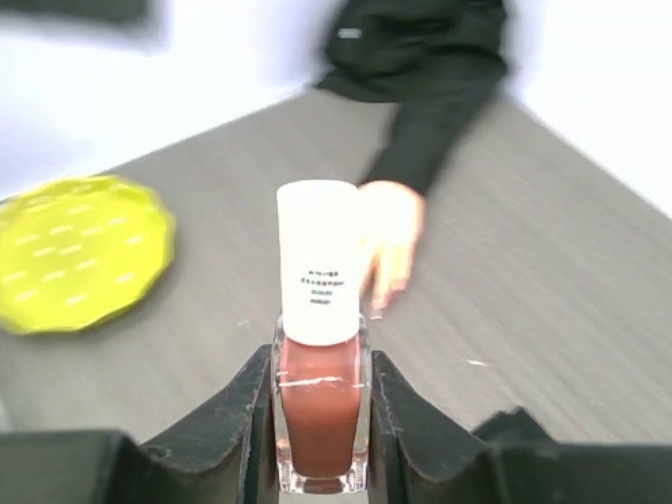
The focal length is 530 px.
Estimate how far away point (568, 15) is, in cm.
65.0
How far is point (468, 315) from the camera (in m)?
0.524
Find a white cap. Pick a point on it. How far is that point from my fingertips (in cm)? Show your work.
Where the fingertips would meet: at (326, 363), depth ~ 14.9 cm
White cap: at (317, 210), depth ~ 9.8 cm
Forward = object depth - fingertip depth = 9.8 - 14.9 = -5.1 cm
Right of the fingertips ~ -0.1 cm
Down from the fingertips ~ -3.4 cm
Distance = sqrt(forward**2 + right**2 + down**2) = sqrt((-5.1)**2 + (-0.1)**2 + (-3.4)**2) = 6.1 cm
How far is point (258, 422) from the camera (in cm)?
9.2
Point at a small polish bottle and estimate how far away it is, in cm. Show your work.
Location: (321, 352)
Edges: (275, 337), (367, 337)
Apparent size = 367 - 275 = 92 px
Real size ~ 2.0 cm
Distance from the camera = focal length * real size / apparent size = 530 * 2.0 / 92 = 11.5 cm
